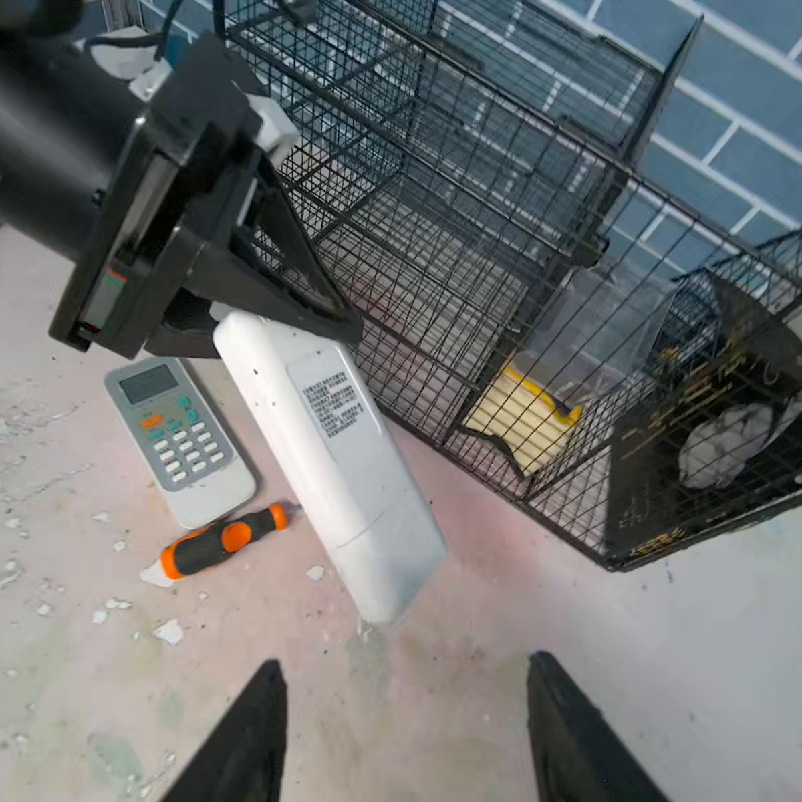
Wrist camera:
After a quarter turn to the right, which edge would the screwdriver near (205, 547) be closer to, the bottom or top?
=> top
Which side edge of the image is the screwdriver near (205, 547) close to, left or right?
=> left
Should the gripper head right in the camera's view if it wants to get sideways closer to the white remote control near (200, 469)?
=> no
